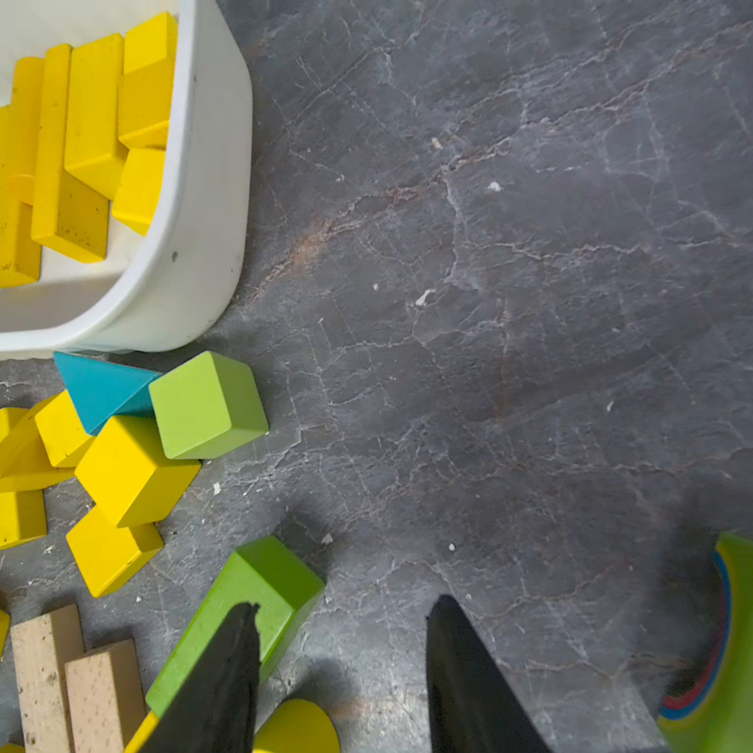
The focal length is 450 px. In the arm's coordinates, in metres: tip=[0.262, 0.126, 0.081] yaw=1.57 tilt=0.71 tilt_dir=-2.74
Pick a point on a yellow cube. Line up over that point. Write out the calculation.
Yellow cube: pixel (133, 481)
Where the gripper would land: (402, 570)
Error right in the image ~ -0.096 m
Error up in the image ~ 0.029 m
Image right, in the arm's axes = (cos(yaw), sin(yaw)) = (cos(1.57), sin(1.57)) = (0.001, 1.000)
Image up, in the arm's axes = (-sin(yaw), cos(yaw)) = (-1.000, 0.001)
Move = error right * image right + error up * image up = -0.096 * (0.001, 1.000) + 0.029 * (-1.000, 0.001) = (-0.029, -0.096) m
New position = tip + move = (0.262, 0.126) + (-0.029, -0.096) = (0.233, 0.030) m
Length of the move = sqrt((-0.029)**2 + (-0.096)**2) = 0.100 m
Lined up already (within 0.02 m)? 0.100 >= 0.02, so no
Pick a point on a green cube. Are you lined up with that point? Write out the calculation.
Green cube: pixel (208, 409)
Where the gripper would land: (402, 570)
Error right in the image ~ -0.064 m
Error up in the image ~ 0.053 m
Image right, in the arm's axes = (cos(yaw), sin(yaw)) = (cos(1.57), sin(1.57)) = (0.001, 1.000)
Image up, in the arm's axes = (-sin(yaw), cos(yaw)) = (-1.000, 0.001)
Move = error right * image right + error up * image up = -0.064 * (0.001, 1.000) + 0.053 * (-1.000, 0.001) = (-0.053, -0.064) m
New position = tip + move = (0.262, 0.126) + (-0.053, -0.064) = (0.209, 0.062) m
Length of the move = sqrt((-0.053)**2 + (-0.064)**2) = 0.083 m
Lined up (within 0.02 m)? 0.083 >= 0.02, so no
